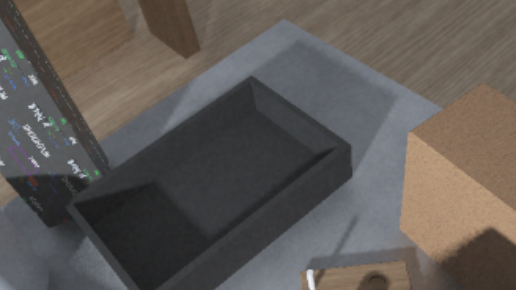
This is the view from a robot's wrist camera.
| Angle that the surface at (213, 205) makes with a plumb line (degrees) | 90 |
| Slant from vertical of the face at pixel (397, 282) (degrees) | 90 |
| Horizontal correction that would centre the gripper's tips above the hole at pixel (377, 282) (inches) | 5 |
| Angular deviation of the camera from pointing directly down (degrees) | 43 |
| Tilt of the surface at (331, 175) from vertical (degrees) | 0 |
